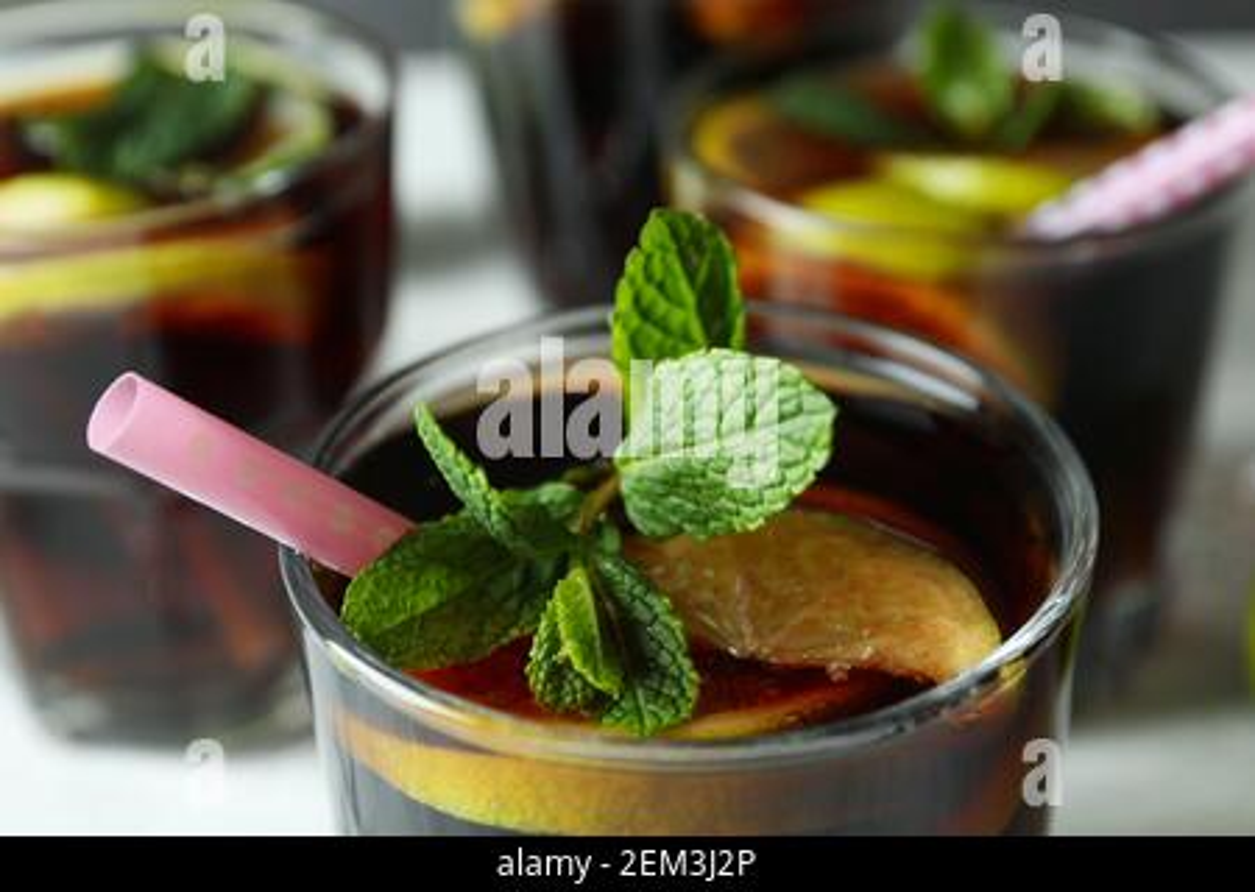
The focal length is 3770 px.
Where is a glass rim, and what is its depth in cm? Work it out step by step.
Pixel: (715, 751)
Edges: (308, 628), (1094, 544)
Span in pixels = √((1094 − 308)² + (628 − 544)²) = 790 px
Actual span ≈ 8.1 cm
Depth = focal length × actual span ÷ span in pixels = 3770 × 8.1 ÷ 790 = 38.7 cm
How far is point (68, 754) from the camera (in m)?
0.533
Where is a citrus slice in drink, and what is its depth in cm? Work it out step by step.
Pixel: (826, 597)
Edges: (628, 553), (997, 628)
Span in pixels = √((997 − 628)² + (628 − 553)²) = 377 px
Actual span ≈ 4.1 cm
Depth = focal length × actual span ÷ span in pixels = 3770 × 4.1 ÷ 377 = 41.0 cm
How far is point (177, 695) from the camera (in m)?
0.536
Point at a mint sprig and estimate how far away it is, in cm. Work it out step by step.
Pixel: (573, 531)
Edges: (444, 664), (740, 296)
Span in pixels = √((740 − 444)² + (664 − 296)²) = 472 px
Actual span ≈ 5.1 cm
Depth = focal length × actual span ÷ span in pixels = 3770 × 5.1 ÷ 472 = 40.7 cm
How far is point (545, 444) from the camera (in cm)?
44.2
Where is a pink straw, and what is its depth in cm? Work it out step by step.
Pixel: (241, 475)
Edges: (96, 405), (386, 547)
Span in pixels = √((386 − 96)² + (547 − 405)²) = 323 px
Actual span ≈ 3.5 cm
Depth = focal length × actual span ÷ span in pixels = 3770 × 3.5 ÷ 323 = 40.9 cm
